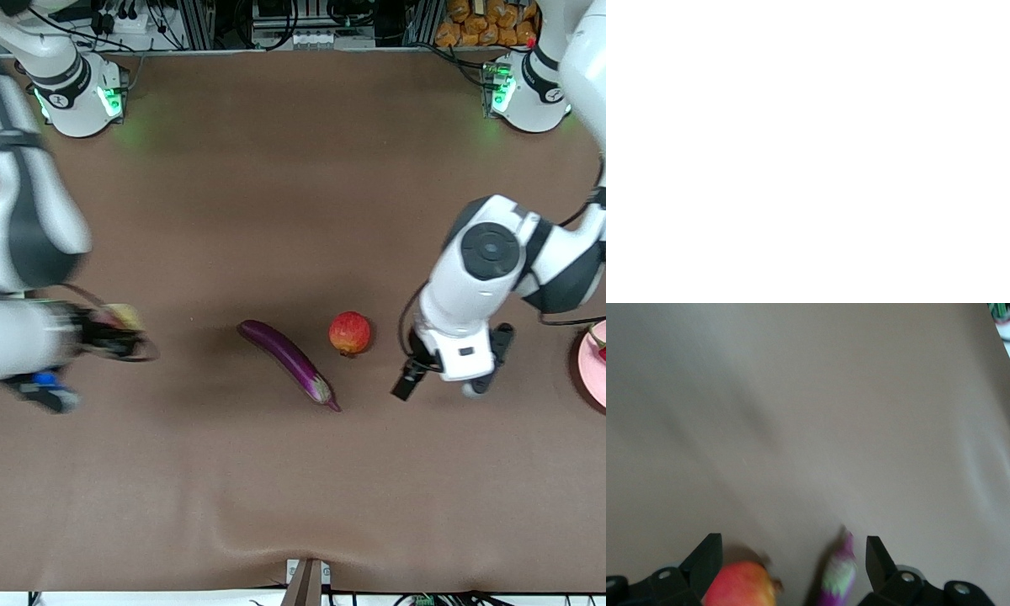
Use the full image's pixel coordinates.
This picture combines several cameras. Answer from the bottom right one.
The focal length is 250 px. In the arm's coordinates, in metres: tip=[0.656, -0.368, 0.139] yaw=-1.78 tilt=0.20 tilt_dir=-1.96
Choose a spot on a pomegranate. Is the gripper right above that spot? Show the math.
Pomegranate: pixel (741, 585)
Where the gripper would land: (779, 494)
Error right in the image ~ -0.046 m
Error up in the image ~ -0.081 m
Image right, in the arm's axes = (cos(yaw), sin(yaw)) = (cos(-1.78), sin(-1.78)) = (-0.208, -0.978)
Image up, in the arm's axes = (-sin(yaw), cos(yaw)) = (0.978, -0.208)
Move = error right * image right + error up * image up = -0.046 * (-0.208, -0.978) + (-0.081) * (0.978, -0.208) = (-0.070, 0.062) m
New position = tip + move = (0.656, -0.368) + (-0.070, 0.062) = (0.586, -0.306) m
Length of the move = sqrt((-0.070)**2 + 0.062**2) = 0.094 m
Lined up (within 0.02 m)? 0.094 >= 0.02, so no
